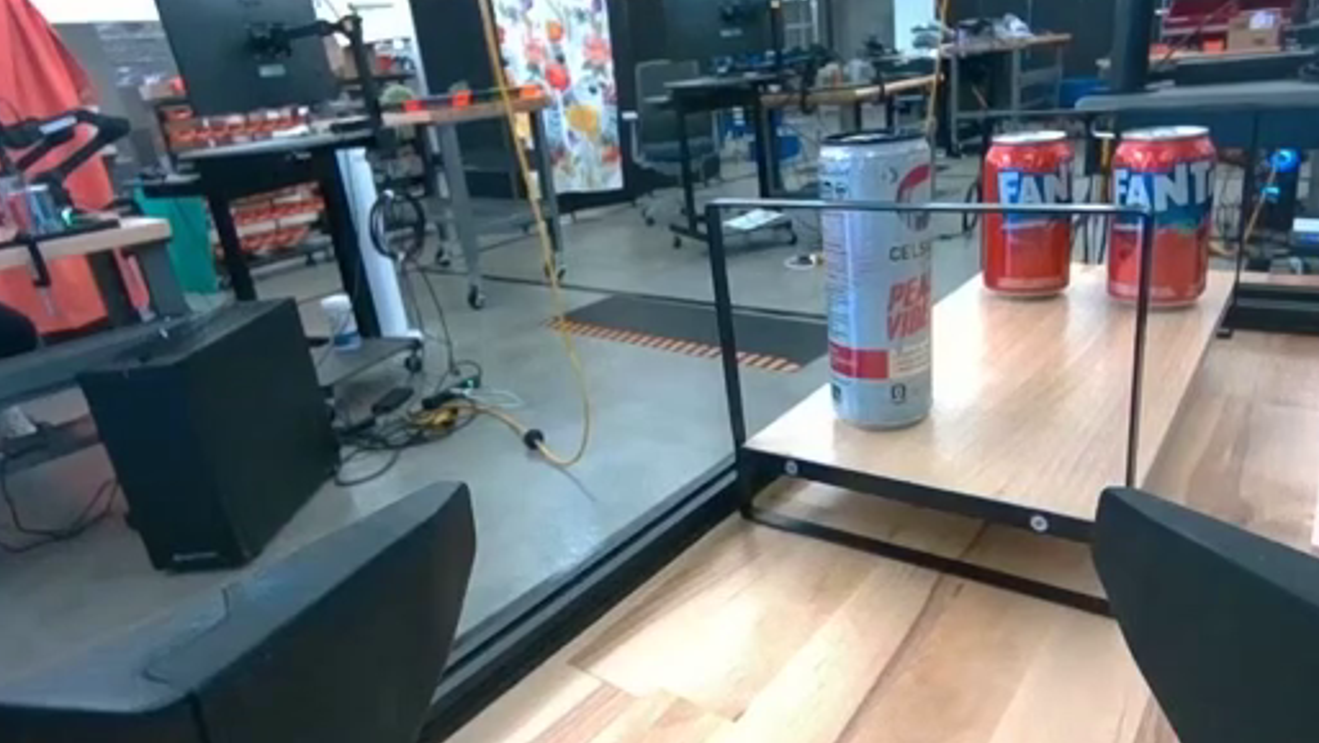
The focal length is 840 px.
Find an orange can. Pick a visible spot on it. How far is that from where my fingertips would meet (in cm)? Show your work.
Where the fingertips would meet: pixel (788, 522), depth ≈ 11.0 cm
Orange can: pixel (1027, 160), depth ≈ 61.2 cm
Forward = object depth − fingertip depth = 61.2 − 11.0 = 50.2 cm
Right of the fingertips ≈ 22.2 cm
Down from the fingertips ≈ -17.8 cm
Distance = √(forward² + right² + down²) = √(50.2² + 22.2² + (-17.8)²) = 57.7 cm
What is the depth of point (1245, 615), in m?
0.081
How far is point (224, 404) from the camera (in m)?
1.955
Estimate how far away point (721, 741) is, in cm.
31.7
